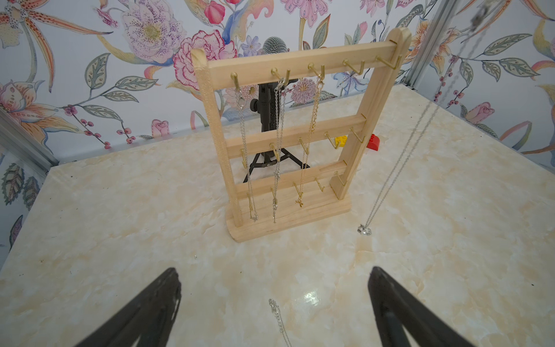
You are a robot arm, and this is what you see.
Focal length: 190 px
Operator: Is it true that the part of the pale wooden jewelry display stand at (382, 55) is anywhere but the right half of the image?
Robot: No
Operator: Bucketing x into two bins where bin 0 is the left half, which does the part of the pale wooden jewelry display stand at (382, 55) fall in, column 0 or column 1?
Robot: Column 1
